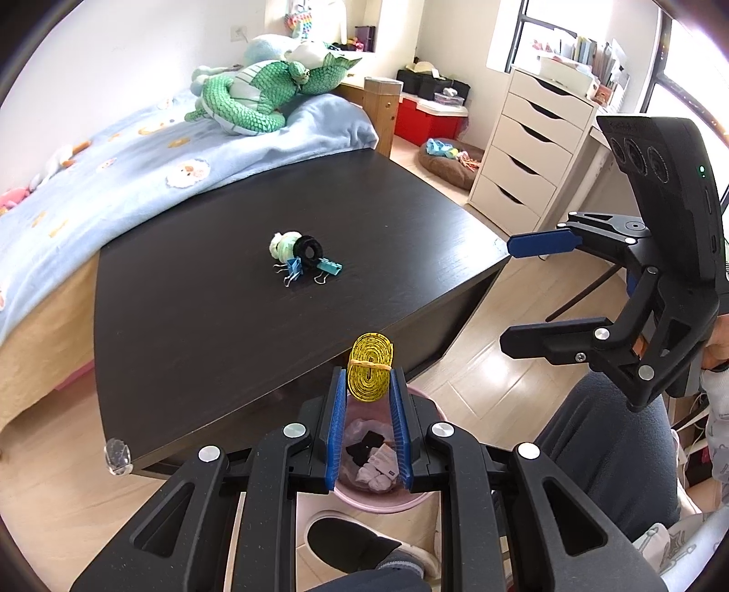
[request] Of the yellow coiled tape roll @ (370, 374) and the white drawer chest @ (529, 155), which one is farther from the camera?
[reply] The white drawer chest
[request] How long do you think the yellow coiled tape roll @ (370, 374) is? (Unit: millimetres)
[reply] Approximately 31 mm
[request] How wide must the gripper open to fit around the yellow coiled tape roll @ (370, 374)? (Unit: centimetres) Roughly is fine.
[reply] Approximately 2 cm
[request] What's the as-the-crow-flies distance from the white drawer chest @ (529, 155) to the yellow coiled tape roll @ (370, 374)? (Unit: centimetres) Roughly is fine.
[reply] Approximately 108 cm
